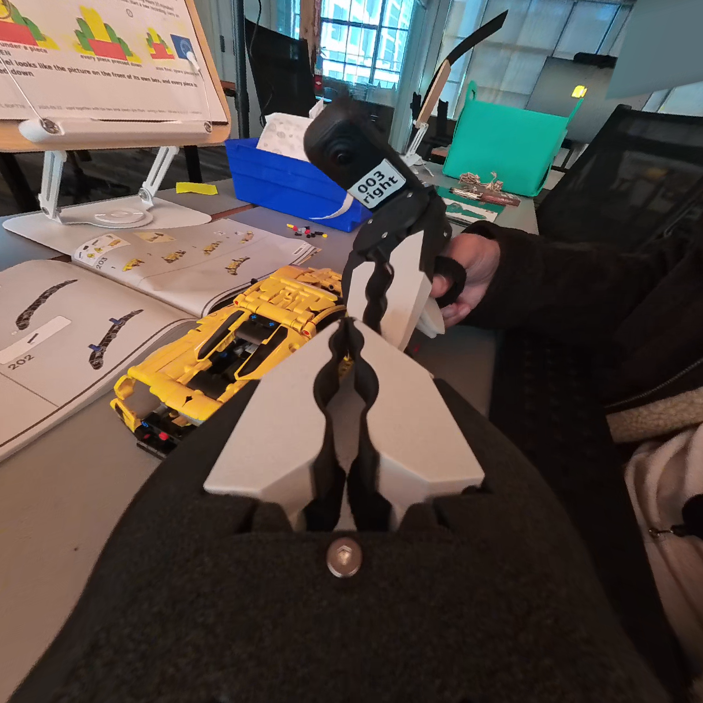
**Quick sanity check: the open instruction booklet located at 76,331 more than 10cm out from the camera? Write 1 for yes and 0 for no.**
1

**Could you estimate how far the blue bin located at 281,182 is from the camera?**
55.9cm.

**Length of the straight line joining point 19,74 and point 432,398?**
45.8cm.

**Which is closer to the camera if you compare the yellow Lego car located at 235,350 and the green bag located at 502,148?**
The yellow Lego car.

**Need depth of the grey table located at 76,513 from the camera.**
16.7cm.

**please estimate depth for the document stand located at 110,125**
31.5cm.

